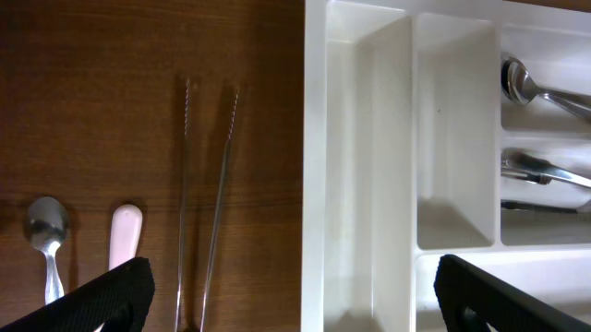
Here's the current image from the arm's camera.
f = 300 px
How far are the tips of the gripper jaws from the thin metal utensil at <228, 141>?
Answer:
7.3 in.
What's the camera's distance to the spoon at <48, 222>?
Answer:
9.0 in.
distance left right from fingers to the spoon at <48, 222>?
Answer:
7.5 in left.
